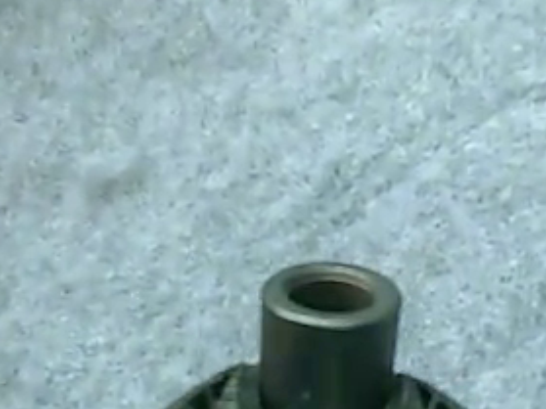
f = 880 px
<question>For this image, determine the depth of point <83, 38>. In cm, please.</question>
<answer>about 22.8 cm</answer>
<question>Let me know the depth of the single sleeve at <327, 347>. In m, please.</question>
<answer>about 0.110 m</answer>
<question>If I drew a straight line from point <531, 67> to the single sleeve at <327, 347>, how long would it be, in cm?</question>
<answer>about 9.9 cm</answer>
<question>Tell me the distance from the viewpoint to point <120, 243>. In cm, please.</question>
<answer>about 20.7 cm</answer>
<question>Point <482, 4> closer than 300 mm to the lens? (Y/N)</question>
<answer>Y</answer>
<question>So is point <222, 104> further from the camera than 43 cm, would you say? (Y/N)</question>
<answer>N</answer>
